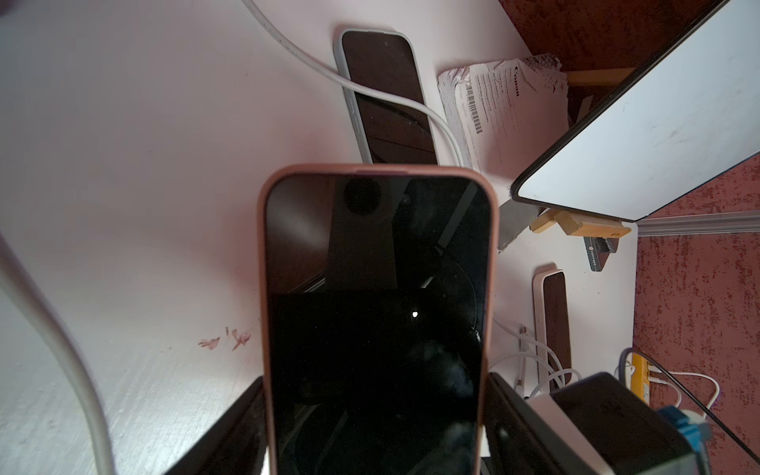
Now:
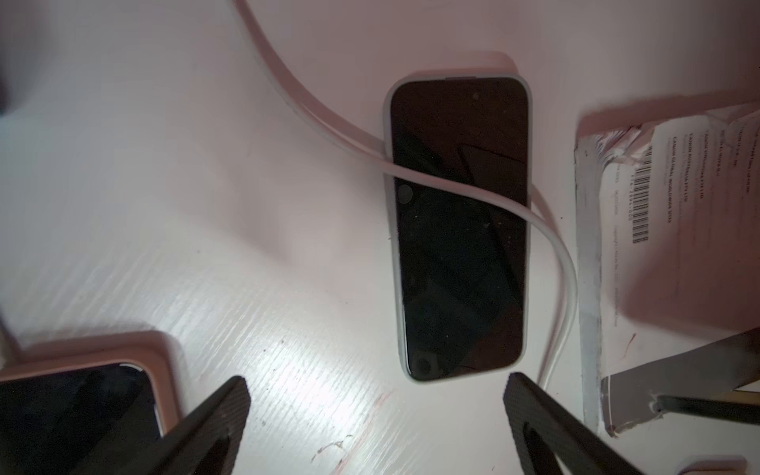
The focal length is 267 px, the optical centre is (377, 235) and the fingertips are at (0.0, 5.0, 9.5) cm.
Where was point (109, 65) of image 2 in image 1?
out of view
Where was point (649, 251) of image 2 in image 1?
[485, 138]
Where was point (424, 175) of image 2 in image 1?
[369, 88]
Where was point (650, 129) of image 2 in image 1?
[468, 67]
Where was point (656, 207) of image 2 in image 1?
[480, 113]
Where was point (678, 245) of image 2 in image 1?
[494, 134]
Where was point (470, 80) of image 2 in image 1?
[381, 34]
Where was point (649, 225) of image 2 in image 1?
[480, 123]
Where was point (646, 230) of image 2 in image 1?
[480, 126]
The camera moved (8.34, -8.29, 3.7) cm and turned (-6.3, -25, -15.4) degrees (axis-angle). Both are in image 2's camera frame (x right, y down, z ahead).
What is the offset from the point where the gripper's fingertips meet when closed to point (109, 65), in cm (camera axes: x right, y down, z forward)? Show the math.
Same point in image 1: out of view, so can't triangulate
Depth by eye: about 11.4 cm
Right of the camera: about -11.5 cm
Down from the camera: about -6.9 cm
From the fingertips = (right, down, depth) - fingertips = (-11.5, -6.9, 11.4) - (0.0, 5.0, 9.5) = (-11.5, -11.9, 1.9) cm
If I closed now, would that point be between the fingertips? no
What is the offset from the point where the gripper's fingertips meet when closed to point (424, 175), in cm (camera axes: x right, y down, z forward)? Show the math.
Same point in image 1: (369, 88)
Lens distortion: small, but non-square pixels can throw off triangulation
Depth by eye: about 13.1 cm
Right of the camera = (x - centre x) * depth / focal length = (424 - 377) * 13.1 / 267 = 2.3 cm
Down from the camera = (y - centre y) * depth / focal length = (175 - 235) * 13.1 / 267 = -2.9 cm
From the fingertips = (right, down, depth) - fingertips = (2.3, -2.9, 13.1) - (0.0, 5.0, 9.5) = (2.3, -7.9, 3.6) cm
If I closed now, would that point be between the fingertips? no
